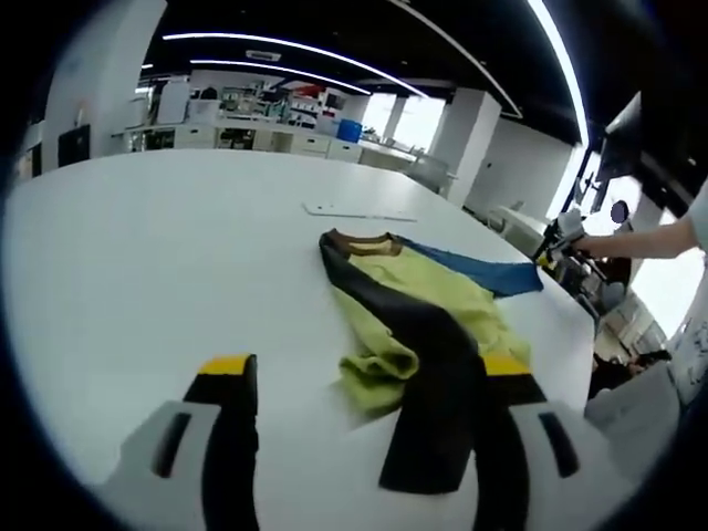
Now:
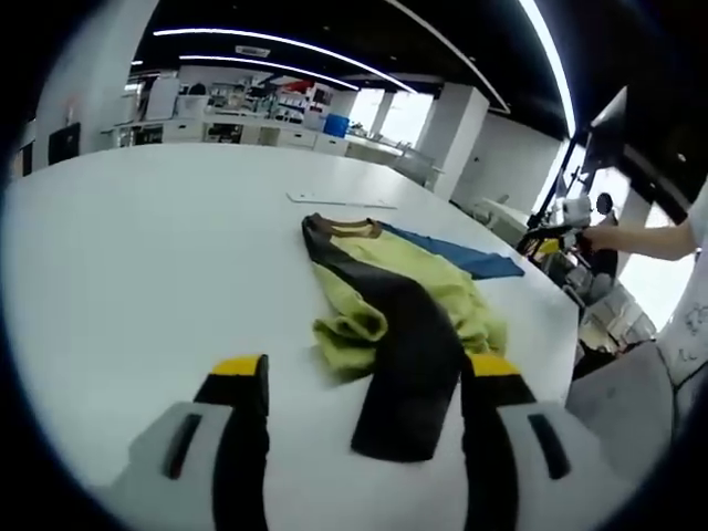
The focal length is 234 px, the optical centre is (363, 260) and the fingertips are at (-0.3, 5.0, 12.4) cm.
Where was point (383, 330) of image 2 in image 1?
[414, 368]
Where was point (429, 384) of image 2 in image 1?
[455, 410]
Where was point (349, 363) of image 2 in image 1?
[378, 402]
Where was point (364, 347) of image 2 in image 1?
[393, 384]
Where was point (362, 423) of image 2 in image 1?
[390, 459]
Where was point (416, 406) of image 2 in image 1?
[442, 433]
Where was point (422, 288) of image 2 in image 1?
[446, 313]
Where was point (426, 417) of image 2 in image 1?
[453, 446]
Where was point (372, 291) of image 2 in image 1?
[397, 321]
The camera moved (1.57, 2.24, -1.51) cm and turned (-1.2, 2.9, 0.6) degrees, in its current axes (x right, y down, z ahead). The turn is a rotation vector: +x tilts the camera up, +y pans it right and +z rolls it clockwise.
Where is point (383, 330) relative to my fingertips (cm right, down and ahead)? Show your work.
In image 1: (414, 368)
Lens distortion: too large to triangulate
Depth by eye ≈ 18.3 cm
Right of the camera = (x - centre x) * depth / focal length = (383 - 363) * 18.3 / 234 = 1.6 cm
Down from the camera = (y - centre y) * depth / focal length = (330 - 260) * 18.3 / 234 = 5.5 cm
From the fingertips = (right, down, depth) - fingertips = (1.6, 5.5, 18.3) - (-0.3, 5.0, 12.4) = (1.9, 0.5, 5.9) cm
Between the fingers? no
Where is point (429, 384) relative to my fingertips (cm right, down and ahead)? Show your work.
In image 1: (455, 410)
Lens distortion: too large to triangulate
Depth by eye ≈ 16.0 cm
Right of the camera ≈ 5.2 cm
Down from the camera ≈ 9.7 cm
From the fingertips = (right, down, depth) - fingertips = (5.2, 9.7, 16.0) - (-0.3, 5.0, 12.4) = (5.5, 4.7, 3.6) cm
Between the fingers? no
